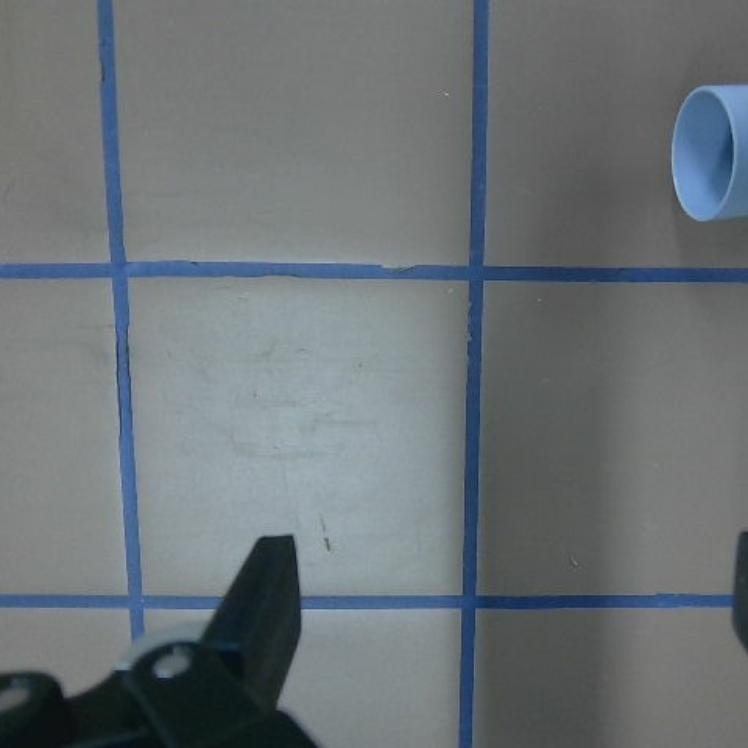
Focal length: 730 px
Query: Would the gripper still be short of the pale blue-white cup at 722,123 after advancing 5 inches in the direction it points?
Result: Yes
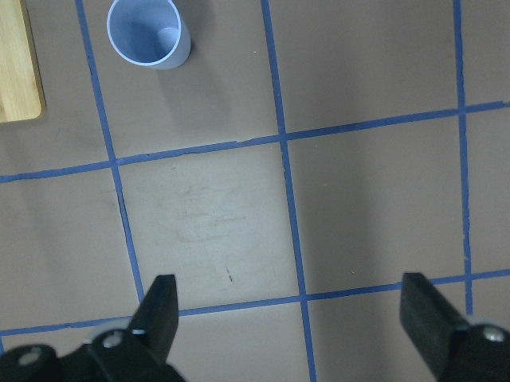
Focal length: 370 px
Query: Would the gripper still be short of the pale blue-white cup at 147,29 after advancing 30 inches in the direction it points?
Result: No
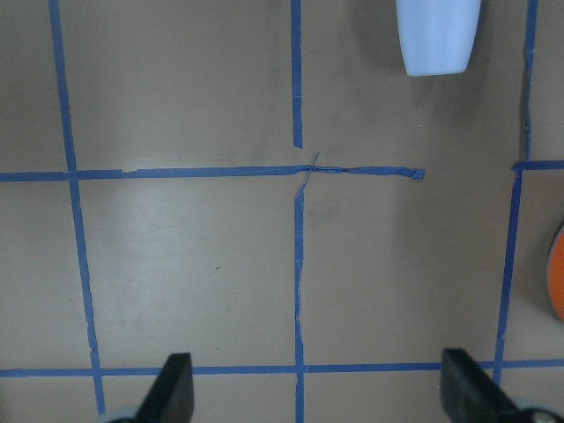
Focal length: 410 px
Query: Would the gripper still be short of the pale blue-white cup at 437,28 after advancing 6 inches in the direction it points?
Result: Yes
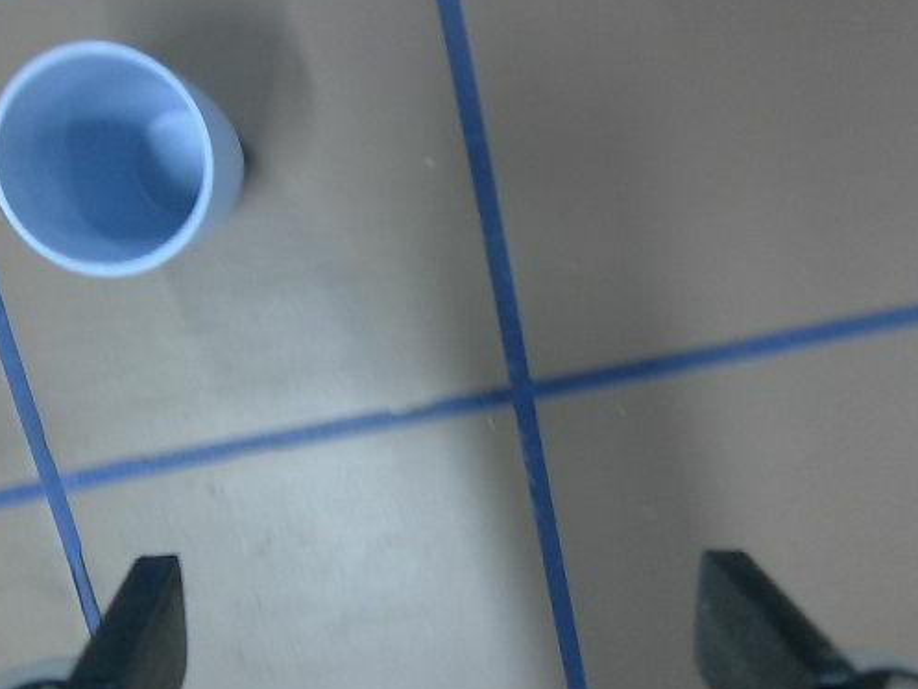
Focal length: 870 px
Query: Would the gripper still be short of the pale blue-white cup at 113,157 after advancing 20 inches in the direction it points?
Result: No
